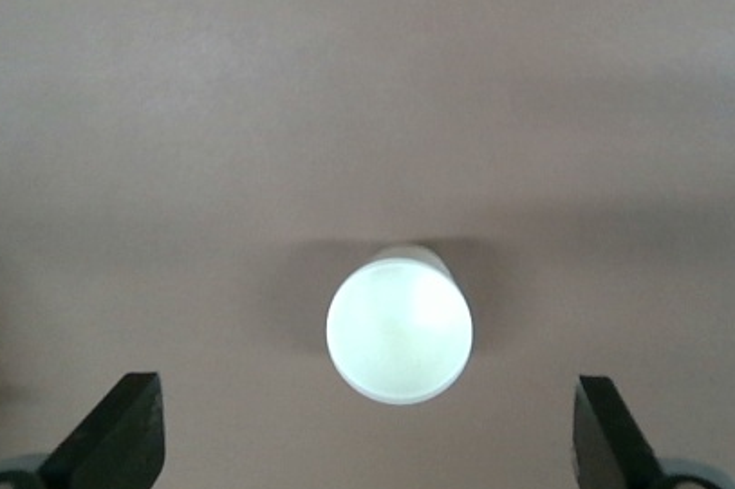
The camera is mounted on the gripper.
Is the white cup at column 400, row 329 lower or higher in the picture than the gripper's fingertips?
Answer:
Higher
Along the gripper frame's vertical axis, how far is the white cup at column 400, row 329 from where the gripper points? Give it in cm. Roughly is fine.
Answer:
down 5
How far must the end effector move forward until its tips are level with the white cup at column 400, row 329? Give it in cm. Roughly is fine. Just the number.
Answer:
20
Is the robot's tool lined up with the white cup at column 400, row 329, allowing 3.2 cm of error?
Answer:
No
